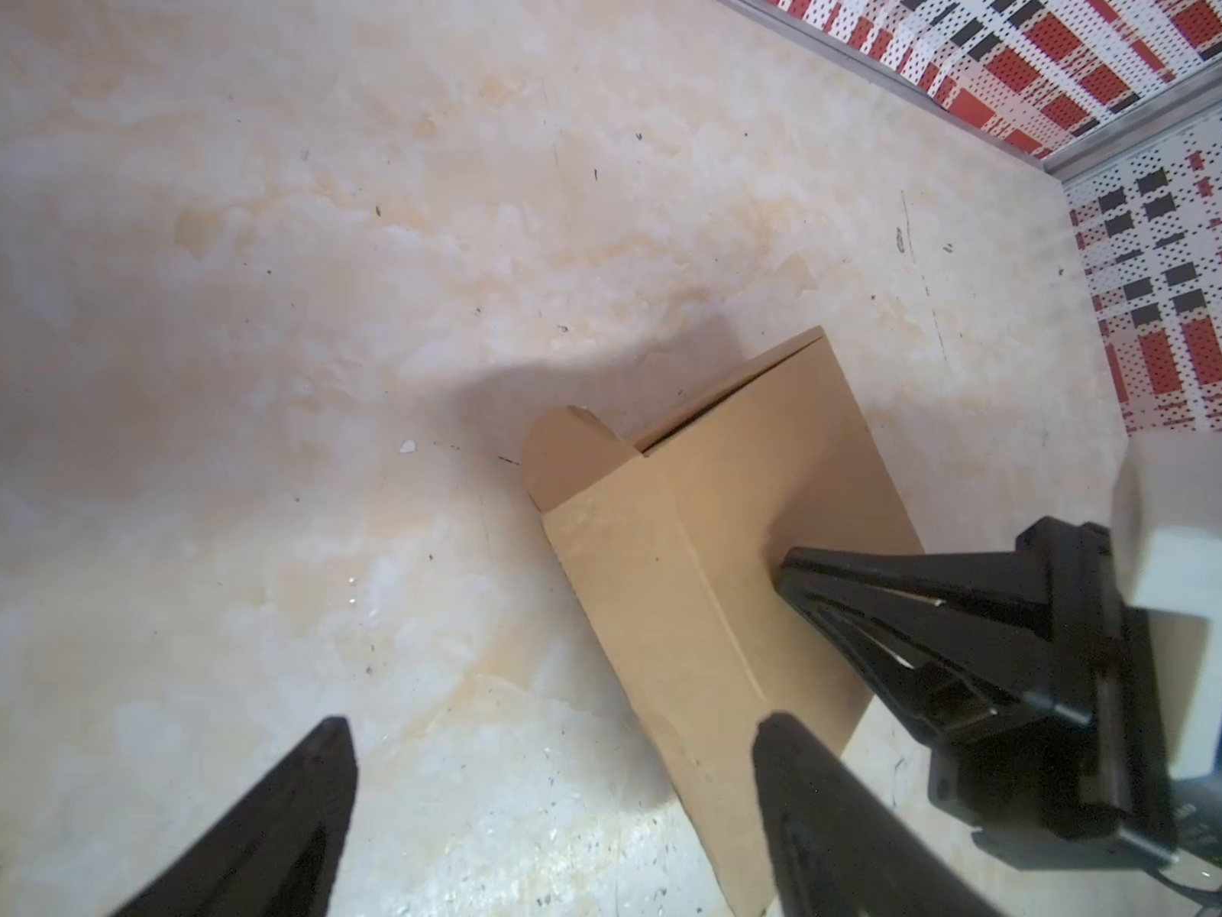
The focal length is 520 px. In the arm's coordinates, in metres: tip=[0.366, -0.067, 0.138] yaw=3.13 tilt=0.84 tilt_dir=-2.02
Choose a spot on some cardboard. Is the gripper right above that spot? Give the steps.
Cardboard: pixel (651, 491)
Spot straight below the gripper: (414, 674)
Offset right in the image ~ 0.065 m
Offset up in the image ~ 0.061 m
Image right, in the arm's axes = (cos(yaw), sin(yaw)) = (cos(3.13), sin(3.13)) = (-1.000, 0.012)
Image up, in the arm's axes = (-sin(yaw), cos(yaw)) = (-0.012, -1.000)
Move = offset right * image right + offset up * image up = 0.065 * (-1.000, 0.012) + 0.061 * (-0.012, -1.000) = (-0.066, -0.060) m
New position = tip + move = (0.366, -0.067) + (-0.066, -0.060) = (0.300, -0.127) m
Distance to move = sqrt((-0.066)**2 + (-0.060)**2) = 0.089 m
Lined up (within 0.02 m)? 0.089 >= 0.02, so no
